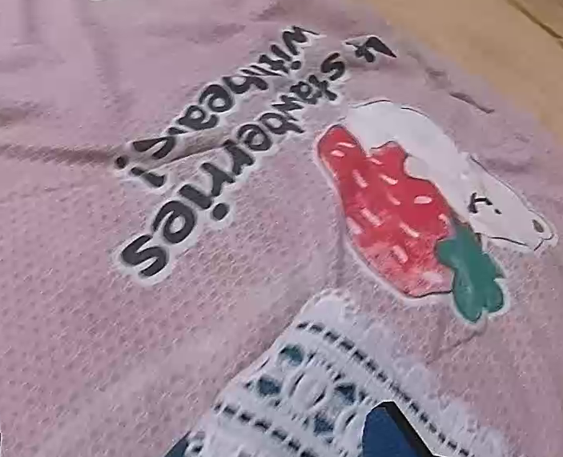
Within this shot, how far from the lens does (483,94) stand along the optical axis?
1.137 feet

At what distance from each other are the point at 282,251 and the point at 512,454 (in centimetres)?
11.5

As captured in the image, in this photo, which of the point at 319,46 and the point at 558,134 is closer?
the point at 319,46

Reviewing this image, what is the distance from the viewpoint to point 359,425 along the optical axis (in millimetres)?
129

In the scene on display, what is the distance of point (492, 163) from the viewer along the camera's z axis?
281mm

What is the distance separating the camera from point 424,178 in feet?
0.775

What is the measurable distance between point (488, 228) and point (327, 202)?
0.087 m

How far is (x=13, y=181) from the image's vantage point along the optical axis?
0.183 m

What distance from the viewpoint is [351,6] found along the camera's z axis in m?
0.357

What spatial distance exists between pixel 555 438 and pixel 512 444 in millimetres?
28

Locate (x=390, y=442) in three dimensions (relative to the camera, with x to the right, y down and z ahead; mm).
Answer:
(27, 48, 104)

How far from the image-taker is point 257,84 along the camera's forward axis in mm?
256

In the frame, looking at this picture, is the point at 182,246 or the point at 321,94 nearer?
the point at 182,246

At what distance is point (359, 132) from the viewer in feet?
0.822

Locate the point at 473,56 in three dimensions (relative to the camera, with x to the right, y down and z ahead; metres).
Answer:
(0.177, -0.154, 0.400)

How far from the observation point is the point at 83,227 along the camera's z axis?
17.9cm

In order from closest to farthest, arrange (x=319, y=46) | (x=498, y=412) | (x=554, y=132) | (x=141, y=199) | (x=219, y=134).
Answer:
(x=498, y=412) → (x=141, y=199) → (x=219, y=134) → (x=319, y=46) → (x=554, y=132)

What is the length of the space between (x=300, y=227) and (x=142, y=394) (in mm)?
89

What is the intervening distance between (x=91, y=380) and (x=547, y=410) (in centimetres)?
17.6

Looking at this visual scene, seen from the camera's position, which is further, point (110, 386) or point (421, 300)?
point (421, 300)

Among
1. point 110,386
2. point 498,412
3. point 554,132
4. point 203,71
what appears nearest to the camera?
point 110,386

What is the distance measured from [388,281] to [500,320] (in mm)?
54

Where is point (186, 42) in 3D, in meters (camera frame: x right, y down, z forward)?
(-0.050, -0.108, 0.267)
